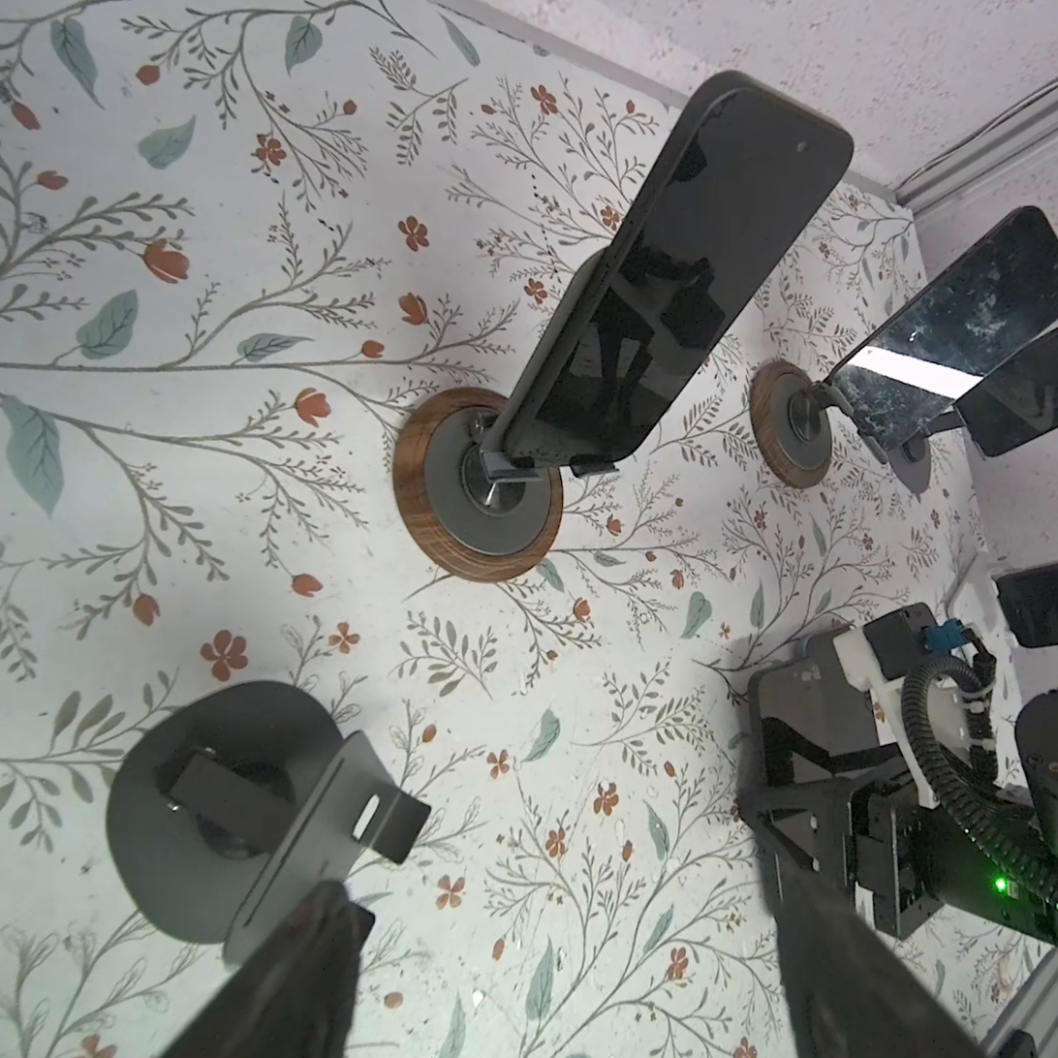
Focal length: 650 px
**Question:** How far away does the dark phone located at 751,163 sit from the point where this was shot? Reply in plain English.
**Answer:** 19.1 centimetres or so.

